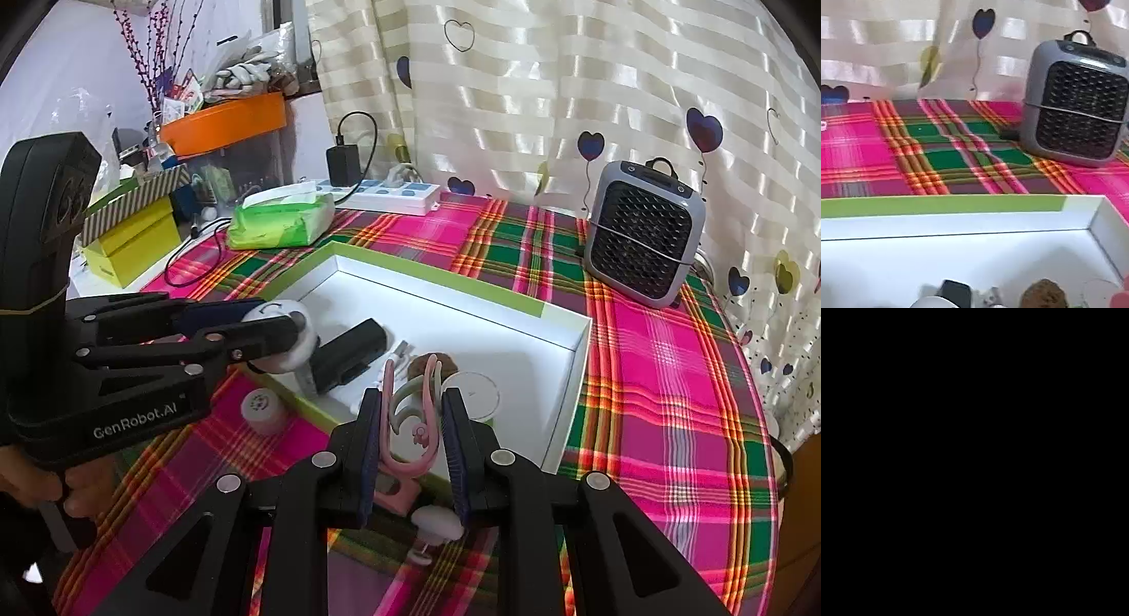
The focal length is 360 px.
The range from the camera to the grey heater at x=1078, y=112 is 0.37 m.
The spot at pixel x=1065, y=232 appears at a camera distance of 0.28 m.
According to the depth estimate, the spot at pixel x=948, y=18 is 0.45 m from the camera.
